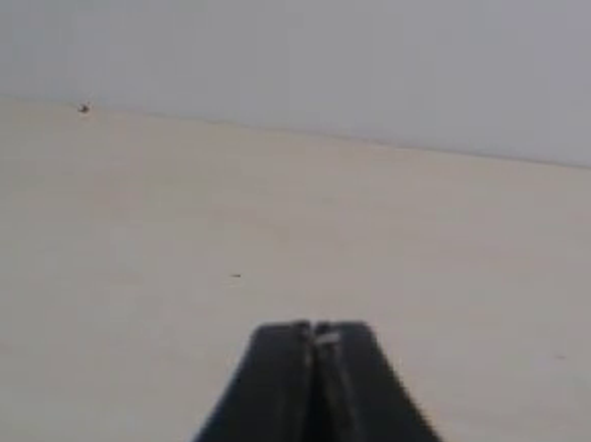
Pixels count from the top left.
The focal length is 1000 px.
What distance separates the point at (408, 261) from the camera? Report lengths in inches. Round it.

about 23 inches

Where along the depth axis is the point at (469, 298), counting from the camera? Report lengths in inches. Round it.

about 21 inches

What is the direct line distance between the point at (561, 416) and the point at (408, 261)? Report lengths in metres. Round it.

about 0.14 metres

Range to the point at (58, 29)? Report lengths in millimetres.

about 702 millimetres

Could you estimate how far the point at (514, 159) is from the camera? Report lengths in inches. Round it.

about 28 inches

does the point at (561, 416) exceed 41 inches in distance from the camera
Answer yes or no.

no

